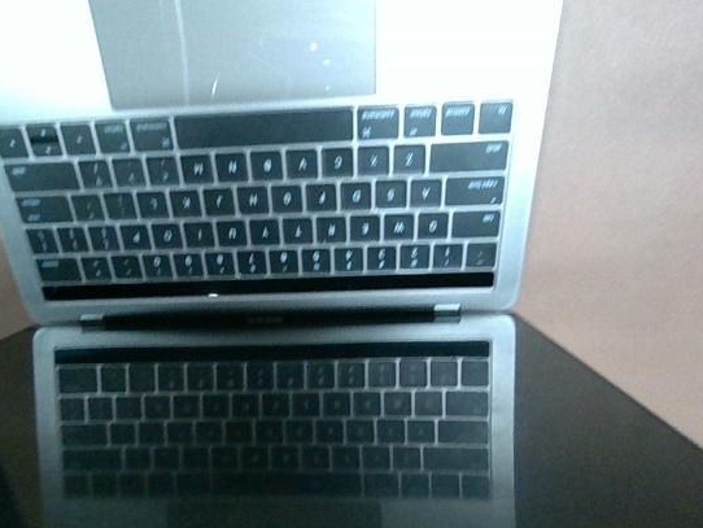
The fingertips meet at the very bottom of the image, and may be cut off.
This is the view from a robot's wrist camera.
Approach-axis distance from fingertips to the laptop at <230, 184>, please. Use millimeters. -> 120
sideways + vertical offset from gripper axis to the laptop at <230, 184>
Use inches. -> 1.3 left, 4.9 up
